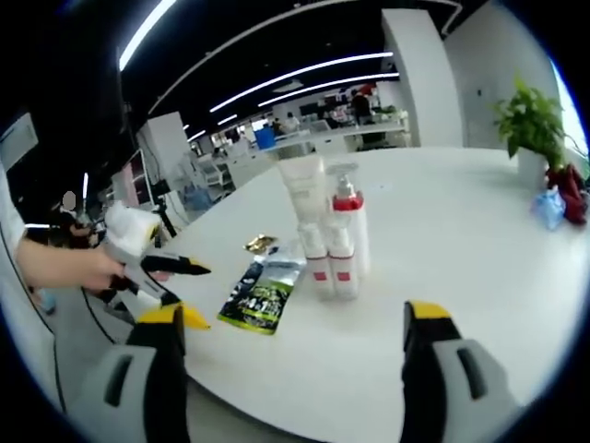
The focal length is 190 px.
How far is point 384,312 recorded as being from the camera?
208 millimetres

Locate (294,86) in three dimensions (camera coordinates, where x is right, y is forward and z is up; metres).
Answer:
(0.043, 4.419, 3.716)

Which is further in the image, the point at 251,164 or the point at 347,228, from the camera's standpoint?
the point at 251,164

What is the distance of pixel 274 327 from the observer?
0.777 ft

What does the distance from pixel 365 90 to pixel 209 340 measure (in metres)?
5.87

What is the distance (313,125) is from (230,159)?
1716 millimetres

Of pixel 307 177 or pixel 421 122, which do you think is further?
pixel 421 122

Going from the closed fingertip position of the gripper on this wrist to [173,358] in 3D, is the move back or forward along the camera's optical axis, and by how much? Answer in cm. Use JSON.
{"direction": "back", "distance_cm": 7.4}

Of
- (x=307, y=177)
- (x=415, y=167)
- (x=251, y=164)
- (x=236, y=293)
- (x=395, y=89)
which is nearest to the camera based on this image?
(x=307, y=177)

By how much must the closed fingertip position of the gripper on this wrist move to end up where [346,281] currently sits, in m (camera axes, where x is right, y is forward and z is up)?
(0.054, 0.096, -0.020)

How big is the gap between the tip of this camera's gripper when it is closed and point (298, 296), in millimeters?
162

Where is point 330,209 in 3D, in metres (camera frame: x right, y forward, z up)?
(0.048, 0.244, 0.014)

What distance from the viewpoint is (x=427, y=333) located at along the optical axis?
0.200 ft

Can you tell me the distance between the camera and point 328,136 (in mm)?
2300

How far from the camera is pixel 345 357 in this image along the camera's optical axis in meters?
0.17

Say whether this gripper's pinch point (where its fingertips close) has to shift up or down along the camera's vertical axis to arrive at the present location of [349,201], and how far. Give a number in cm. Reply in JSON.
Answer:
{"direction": "up", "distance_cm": 7.7}

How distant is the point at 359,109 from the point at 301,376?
168.76 inches

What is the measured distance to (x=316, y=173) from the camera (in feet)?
0.75

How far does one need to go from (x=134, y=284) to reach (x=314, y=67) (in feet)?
17.05

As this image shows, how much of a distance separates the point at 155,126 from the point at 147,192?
14.547 feet

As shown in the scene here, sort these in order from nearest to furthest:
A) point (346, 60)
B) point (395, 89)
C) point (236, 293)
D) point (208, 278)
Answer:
point (236, 293)
point (208, 278)
point (346, 60)
point (395, 89)

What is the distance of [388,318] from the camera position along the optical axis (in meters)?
0.20

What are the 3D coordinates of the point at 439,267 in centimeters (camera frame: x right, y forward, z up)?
(22.8, 23.0, -7.3)

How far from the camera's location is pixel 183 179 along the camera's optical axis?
12.621 ft

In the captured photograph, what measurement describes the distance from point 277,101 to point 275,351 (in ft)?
19.62

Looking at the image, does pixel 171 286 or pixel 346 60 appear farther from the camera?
pixel 346 60

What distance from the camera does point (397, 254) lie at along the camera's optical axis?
0.951ft
